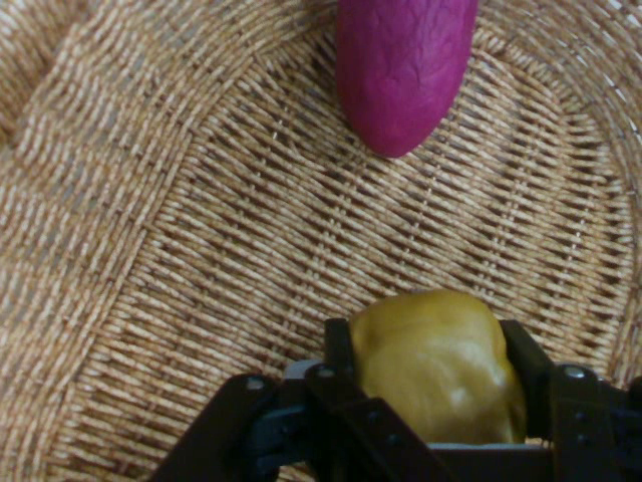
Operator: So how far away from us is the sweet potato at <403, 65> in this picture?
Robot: 194 mm
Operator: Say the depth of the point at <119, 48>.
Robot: 201 mm
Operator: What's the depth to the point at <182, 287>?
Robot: 218 mm
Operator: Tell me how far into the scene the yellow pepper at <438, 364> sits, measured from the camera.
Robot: 146 mm
